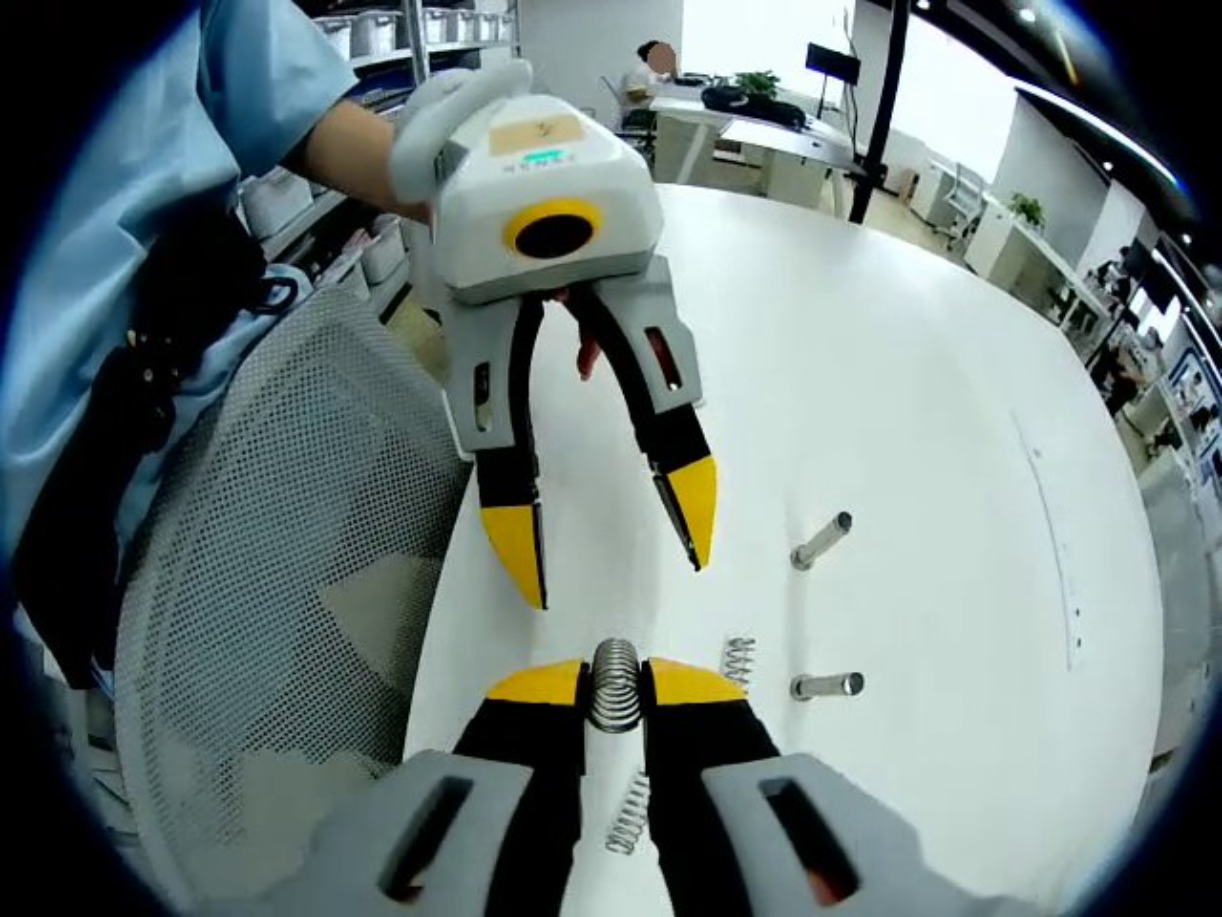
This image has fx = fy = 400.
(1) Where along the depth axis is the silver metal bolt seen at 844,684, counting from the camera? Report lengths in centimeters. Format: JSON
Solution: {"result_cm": 14.4}
